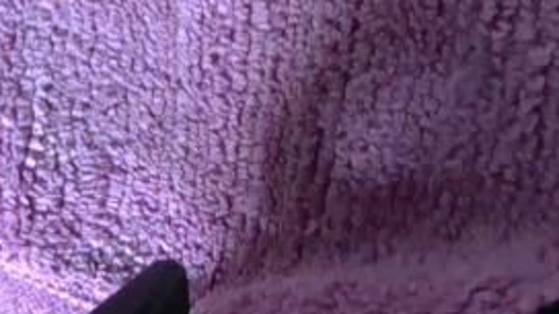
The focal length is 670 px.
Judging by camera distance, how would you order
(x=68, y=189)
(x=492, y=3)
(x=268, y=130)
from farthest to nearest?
(x=68, y=189) > (x=268, y=130) > (x=492, y=3)

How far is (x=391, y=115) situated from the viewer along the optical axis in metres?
0.10

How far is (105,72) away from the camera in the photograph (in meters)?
0.12

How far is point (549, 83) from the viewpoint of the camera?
8.1 cm

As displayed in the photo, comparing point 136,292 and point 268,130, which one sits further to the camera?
point 268,130

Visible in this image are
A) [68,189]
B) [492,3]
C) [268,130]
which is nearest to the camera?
[492,3]

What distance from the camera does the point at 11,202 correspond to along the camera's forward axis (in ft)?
0.44

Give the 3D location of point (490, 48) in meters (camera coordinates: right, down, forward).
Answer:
(0.027, -0.014, 0.083)

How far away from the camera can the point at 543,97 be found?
82 millimetres

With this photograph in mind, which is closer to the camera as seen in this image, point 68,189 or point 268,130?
point 268,130

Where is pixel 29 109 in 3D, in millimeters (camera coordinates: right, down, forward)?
(-46, -9, 127)

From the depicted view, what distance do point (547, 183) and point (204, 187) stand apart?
57 millimetres

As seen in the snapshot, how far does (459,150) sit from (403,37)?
18 mm

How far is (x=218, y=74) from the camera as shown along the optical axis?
10.7cm

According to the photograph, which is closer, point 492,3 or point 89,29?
point 492,3

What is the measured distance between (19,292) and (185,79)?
0.261ft

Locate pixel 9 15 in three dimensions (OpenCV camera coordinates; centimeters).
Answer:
(-4.9, -2.6, 12.4)

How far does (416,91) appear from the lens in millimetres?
91

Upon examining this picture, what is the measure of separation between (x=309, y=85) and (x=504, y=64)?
0.097ft

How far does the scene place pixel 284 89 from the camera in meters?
0.10

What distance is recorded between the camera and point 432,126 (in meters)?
0.09
